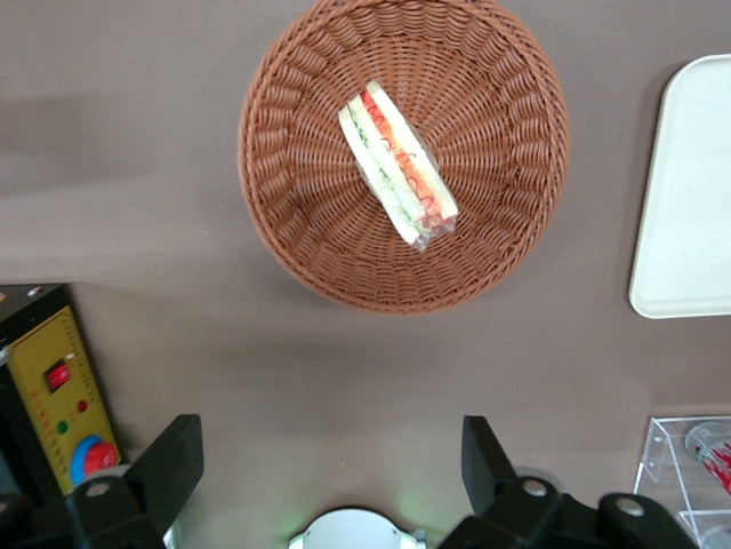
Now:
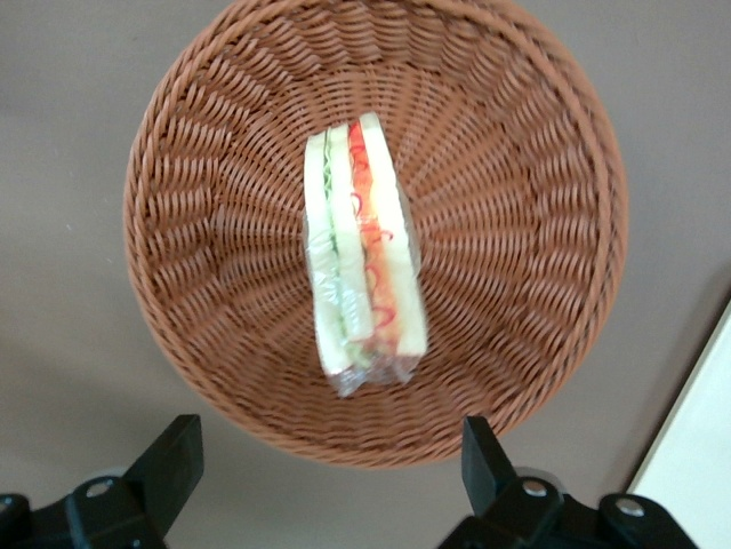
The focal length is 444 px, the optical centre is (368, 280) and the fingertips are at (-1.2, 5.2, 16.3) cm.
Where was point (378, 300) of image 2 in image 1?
[421, 194]
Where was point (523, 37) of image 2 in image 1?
out of view
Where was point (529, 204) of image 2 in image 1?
[495, 97]
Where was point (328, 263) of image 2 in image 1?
[385, 185]
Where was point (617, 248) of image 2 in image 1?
[559, 106]
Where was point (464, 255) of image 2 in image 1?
[464, 148]
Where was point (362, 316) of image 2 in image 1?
[416, 205]
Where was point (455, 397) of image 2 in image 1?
[491, 243]
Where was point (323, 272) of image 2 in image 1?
[384, 191]
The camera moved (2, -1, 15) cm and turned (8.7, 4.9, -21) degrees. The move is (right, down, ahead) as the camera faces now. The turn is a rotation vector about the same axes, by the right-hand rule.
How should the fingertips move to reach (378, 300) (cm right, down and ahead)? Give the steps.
Match in image 1: (421, 194)
Lens distortion: small
Without the rotation = (421, 194) rotated by (-8.7, -4.9, 21) degrees = (398, 279)
Parallax in y = 279 - 300 = -21 px
Pixels from centre = 279 - 280 = -1 px
Depth = (focal length * move down - pixels from centre * move ahead) / parallax = (444 * (-1) - (-1) * 15) / (-21) = (-444 - (-15)) / (-21) = -429 / (-21) = 20.4 cm
Right of the camera = (x - centre x) * depth / focal length = (378 - 368) * 20.4 / 444 = 0.5 cm
Down from the camera = (y - centre y) * depth / focal length = (300 - 280) * 20.4 / 444 = 0.9 cm
From the fingertips = (right, down, depth) - fingertips = (0.5, 0.9, 20.4) - (-1.2, 5.2, 16.3) = (1.7, -4.3, 4.1) cm
Would closing now pinch that exact spot? no
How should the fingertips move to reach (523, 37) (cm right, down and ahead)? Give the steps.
Match in image 1: out of view, so can't triangulate
Depth ~ 22.4 cm
Right of the camera ~ 7.9 cm
Down from the camera ~ -12.4 cm
From the fingertips = (right, down, depth) - fingertips = (7.9, -12.4, 22.4) - (-1.2, 5.2, 16.3) = (9.1, -17.6, 6.1) cm
Would closing now pinch that exact spot? no
